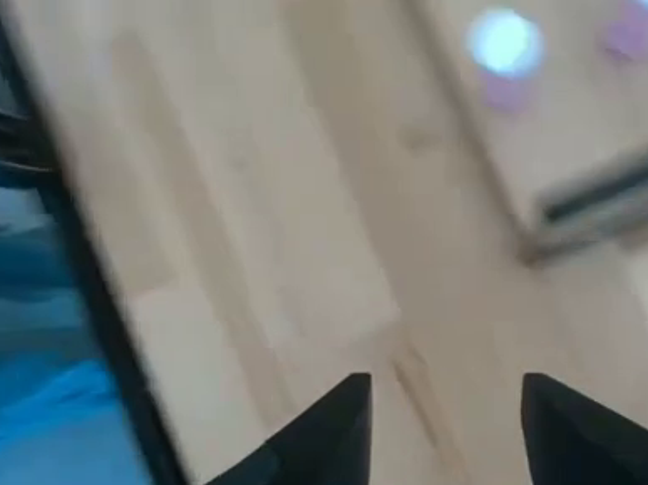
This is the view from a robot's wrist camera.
Operator: Is the gap between the fingertips and the white cap at 504,42 smaller than 10 cm? Reply YES or NO.
Robot: NO
